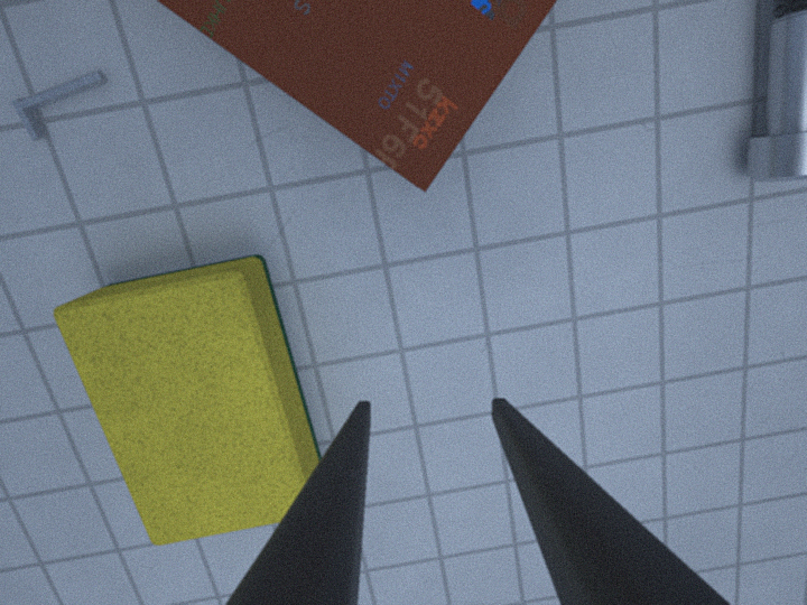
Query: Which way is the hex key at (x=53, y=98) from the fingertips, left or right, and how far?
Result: Should be 14.2 cm left.
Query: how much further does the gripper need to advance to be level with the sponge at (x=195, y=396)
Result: That'd be 5.4 cm.
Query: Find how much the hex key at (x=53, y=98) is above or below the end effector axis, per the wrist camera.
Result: Approximately 9.0 cm up.
